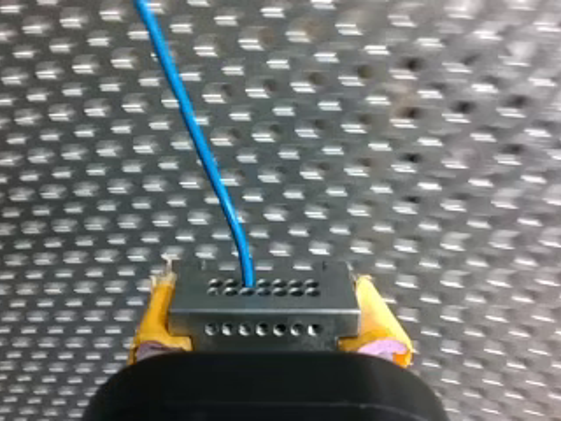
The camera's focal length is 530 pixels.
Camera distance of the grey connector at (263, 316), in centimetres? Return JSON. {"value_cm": 11.2}
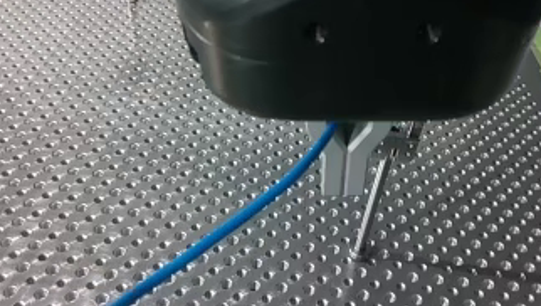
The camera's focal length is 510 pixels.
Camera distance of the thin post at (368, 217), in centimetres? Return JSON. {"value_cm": 36.9}
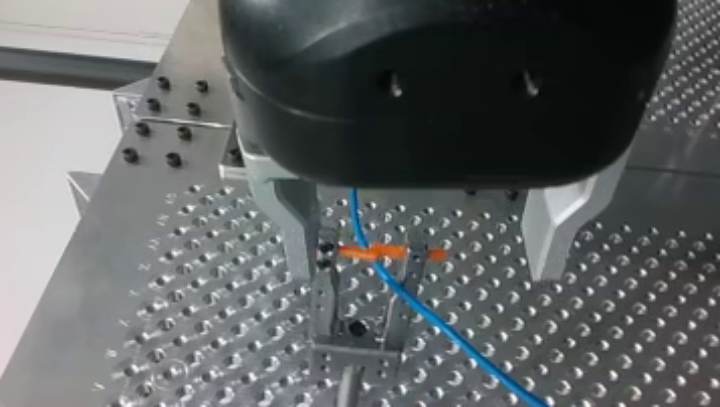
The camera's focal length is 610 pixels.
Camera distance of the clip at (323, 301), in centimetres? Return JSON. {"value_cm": 18.5}
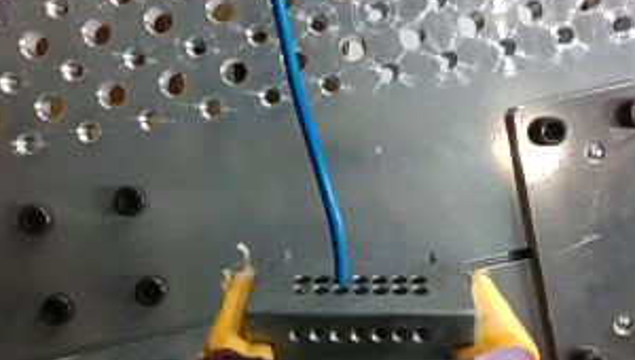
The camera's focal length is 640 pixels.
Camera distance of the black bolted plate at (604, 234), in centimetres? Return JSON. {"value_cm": 21.3}
